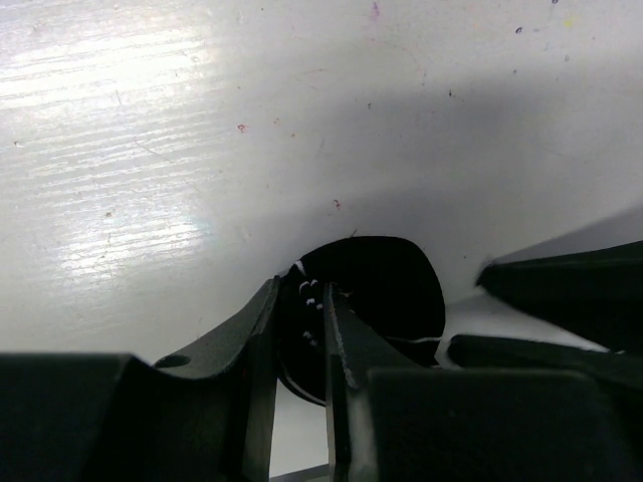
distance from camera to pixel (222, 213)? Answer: 14.3 cm
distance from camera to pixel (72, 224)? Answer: 13.8 cm
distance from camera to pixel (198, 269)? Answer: 14.9 cm
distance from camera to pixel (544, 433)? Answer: 3.1 cm
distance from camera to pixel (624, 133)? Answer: 15.1 cm
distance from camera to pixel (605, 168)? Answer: 15.5 cm
